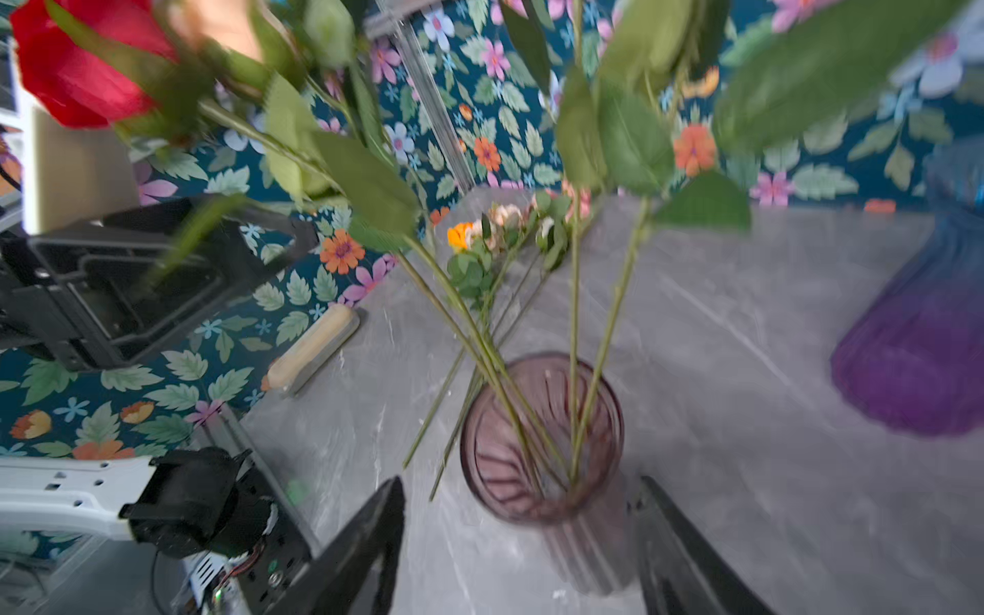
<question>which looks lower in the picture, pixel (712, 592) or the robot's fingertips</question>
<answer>pixel (712, 592)</answer>
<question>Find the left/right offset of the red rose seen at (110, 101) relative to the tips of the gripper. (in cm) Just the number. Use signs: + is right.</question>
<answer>-15.1</answer>
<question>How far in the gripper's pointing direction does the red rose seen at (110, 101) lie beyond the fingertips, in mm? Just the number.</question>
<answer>83</answer>
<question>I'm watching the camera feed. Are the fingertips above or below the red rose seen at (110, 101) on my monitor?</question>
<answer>below</answer>
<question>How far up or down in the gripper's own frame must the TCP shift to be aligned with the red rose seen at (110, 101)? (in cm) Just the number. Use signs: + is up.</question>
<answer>9.2</answer>
